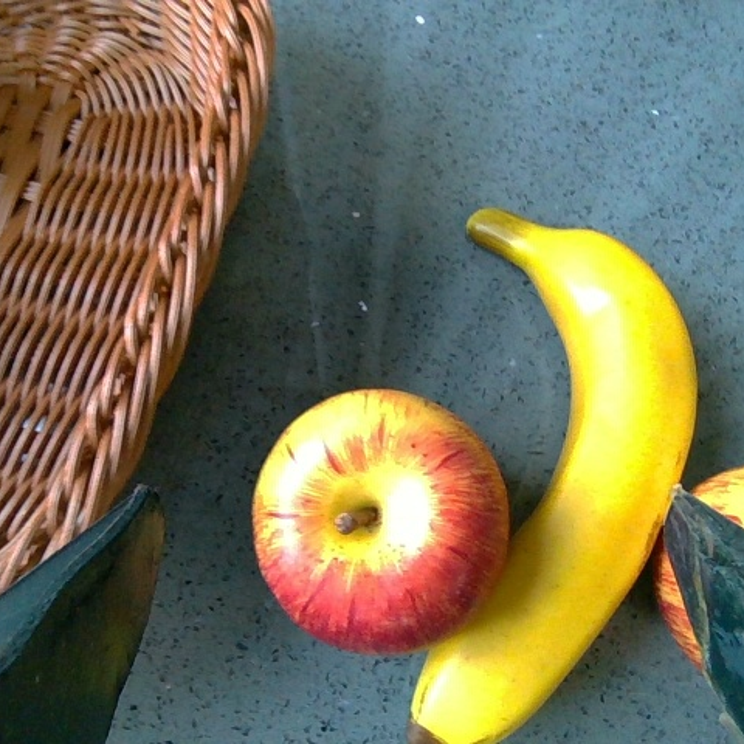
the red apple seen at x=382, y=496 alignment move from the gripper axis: left by 0.001 metres / down by 0.037 metres
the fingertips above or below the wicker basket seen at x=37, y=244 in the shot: below
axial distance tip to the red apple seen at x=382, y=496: 0.046 metres
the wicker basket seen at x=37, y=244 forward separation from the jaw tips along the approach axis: 0.151 metres
